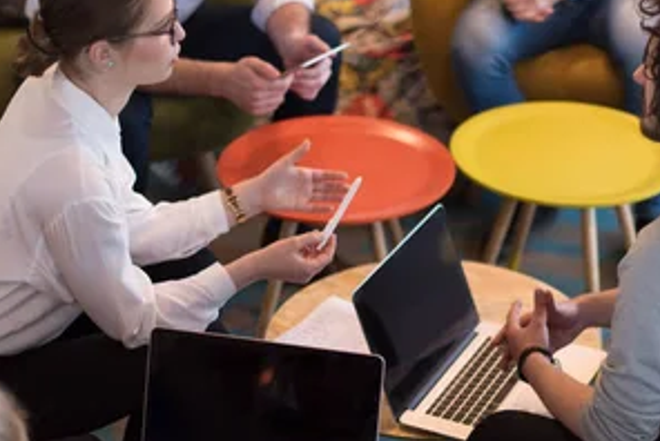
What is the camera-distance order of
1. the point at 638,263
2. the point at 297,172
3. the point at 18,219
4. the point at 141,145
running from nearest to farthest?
the point at 638,263 → the point at 18,219 → the point at 297,172 → the point at 141,145

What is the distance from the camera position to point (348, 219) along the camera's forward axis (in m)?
2.72

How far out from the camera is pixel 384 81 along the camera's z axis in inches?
147

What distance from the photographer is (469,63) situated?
11.3 feet

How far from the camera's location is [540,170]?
2.97 metres

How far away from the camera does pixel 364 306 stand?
2121 mm

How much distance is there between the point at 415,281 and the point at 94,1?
2.14 feet

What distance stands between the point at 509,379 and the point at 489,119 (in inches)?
40.3

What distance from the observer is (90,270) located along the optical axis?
2182 mm

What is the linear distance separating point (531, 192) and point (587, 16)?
84 centimetres

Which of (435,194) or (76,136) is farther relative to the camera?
(435,194)

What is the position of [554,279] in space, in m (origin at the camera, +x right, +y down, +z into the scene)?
(0.53, 0.14, 3.33)

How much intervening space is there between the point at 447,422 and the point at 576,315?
0.88 feet

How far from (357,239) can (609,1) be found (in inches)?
33.6

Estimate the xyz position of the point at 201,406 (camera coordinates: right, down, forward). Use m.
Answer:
(-0.17, 0.25, 1.93)

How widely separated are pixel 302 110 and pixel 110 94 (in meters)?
1.11

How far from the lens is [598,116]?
3160 mm

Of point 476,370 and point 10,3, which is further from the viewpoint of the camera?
point 10,3

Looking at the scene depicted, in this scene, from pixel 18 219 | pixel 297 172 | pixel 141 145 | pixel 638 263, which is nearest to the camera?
pixel 638 263

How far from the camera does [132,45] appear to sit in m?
2.27

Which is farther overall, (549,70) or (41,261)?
(549,70)

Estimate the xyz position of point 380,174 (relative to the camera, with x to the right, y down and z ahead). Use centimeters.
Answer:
(10, -9, 293)

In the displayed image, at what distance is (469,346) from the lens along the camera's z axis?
2.34 m
